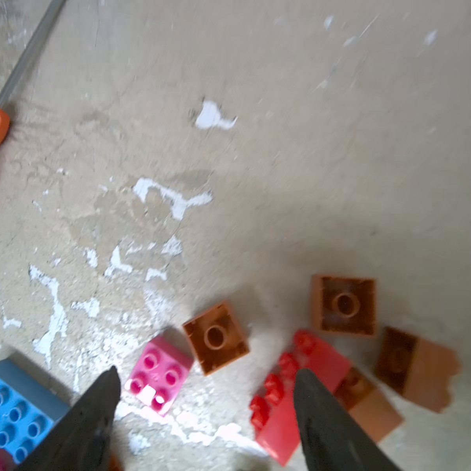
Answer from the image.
**Which direction, right or left, would a camera pan that heads toward the blue brick at x=13, y=409?**
Left.

**Of the pink brick at x=154, y=383 or the blue brick at x=13, y=409, which one would someone be wrong to call the one on the left in this photo?**
The pink brick.

